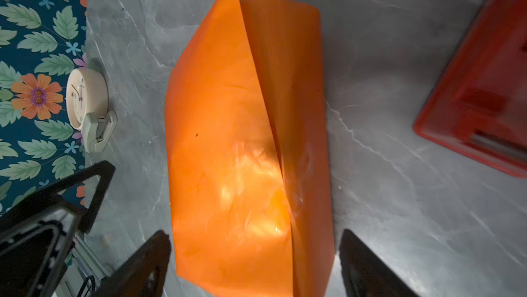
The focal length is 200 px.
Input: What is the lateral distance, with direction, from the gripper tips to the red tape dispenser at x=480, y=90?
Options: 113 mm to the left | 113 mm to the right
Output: 113 mm to the right
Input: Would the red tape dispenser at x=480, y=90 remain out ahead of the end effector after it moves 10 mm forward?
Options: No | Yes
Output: Yes
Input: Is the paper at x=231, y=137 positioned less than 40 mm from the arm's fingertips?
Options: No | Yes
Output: No
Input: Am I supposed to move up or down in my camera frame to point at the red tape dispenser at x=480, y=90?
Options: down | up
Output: up
